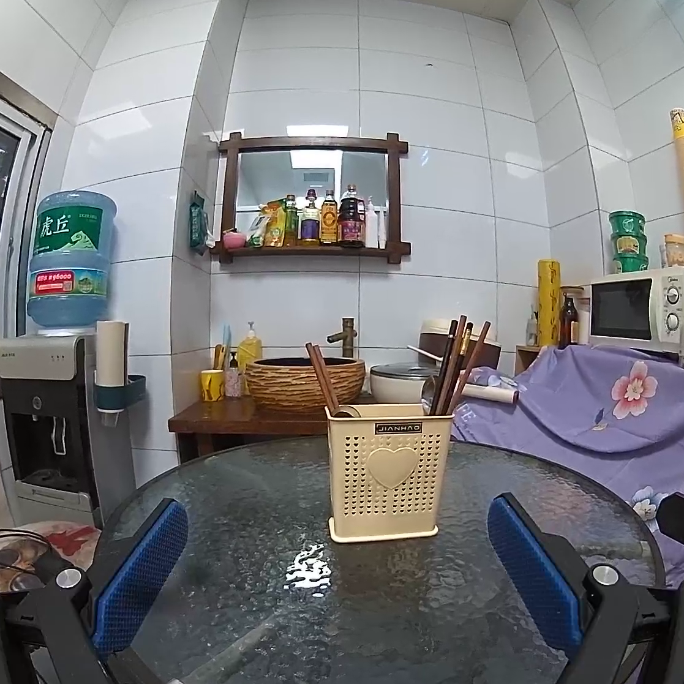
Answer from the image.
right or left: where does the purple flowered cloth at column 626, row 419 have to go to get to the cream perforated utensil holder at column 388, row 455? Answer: left
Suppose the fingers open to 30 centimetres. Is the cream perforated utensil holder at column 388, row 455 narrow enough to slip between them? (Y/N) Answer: Y
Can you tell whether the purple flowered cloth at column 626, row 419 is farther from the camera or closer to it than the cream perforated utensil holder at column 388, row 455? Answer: farther
